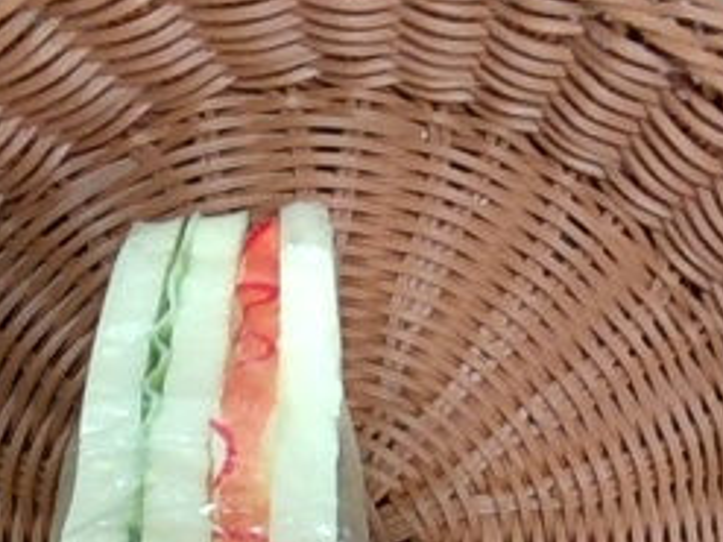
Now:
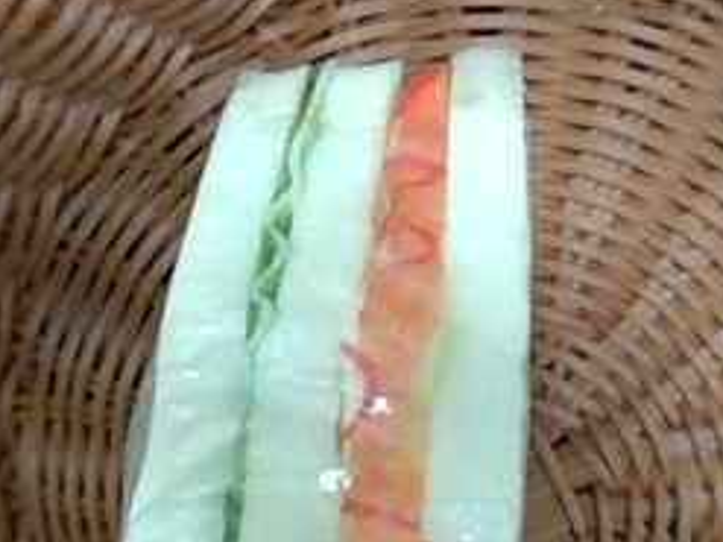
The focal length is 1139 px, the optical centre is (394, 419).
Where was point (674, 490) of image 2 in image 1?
out of view
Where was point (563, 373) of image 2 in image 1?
[386, 442]
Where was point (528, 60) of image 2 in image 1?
[363, 176]
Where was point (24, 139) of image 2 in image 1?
out of view
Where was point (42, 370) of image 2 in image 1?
out of view
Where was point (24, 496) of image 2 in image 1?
out of view
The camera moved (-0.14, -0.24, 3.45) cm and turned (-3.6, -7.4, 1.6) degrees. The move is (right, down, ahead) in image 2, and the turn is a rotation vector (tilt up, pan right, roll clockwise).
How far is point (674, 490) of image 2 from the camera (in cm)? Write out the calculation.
In image 1: out of view, so can't triangulate
Estimated depth ≈ 24.5 cm
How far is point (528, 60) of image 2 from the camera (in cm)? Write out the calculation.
In image 1: (363, 176)
Lens distortion: small
With the camera's turn undone = (363, 176) rotated by (3.6, 7.4, -1.6) degrees = (503, 98)
Shift in y = 98 - 60 = 38 px
Pixels from centre = 98 - 419 = -321 px
Depth = (focal length · move down - pixels from centre · move ahead) / shift = (1139 · (-0.24) - (-321) · 3.45) / 38 = (-273.36 - (-1107.45)) / 38 = 834.09 / 38 = 21.9 cm
